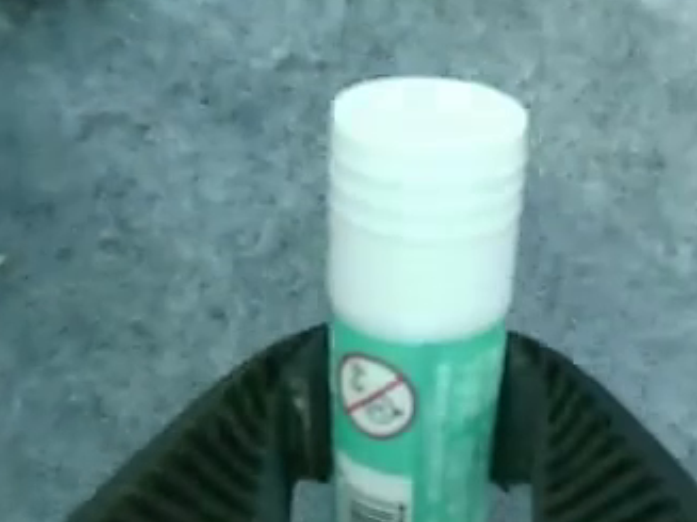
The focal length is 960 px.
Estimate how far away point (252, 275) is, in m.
0.154
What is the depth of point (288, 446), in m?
0.110
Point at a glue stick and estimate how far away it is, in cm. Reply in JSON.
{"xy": [429, 150], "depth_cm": 10.1}
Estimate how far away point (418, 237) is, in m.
0.104
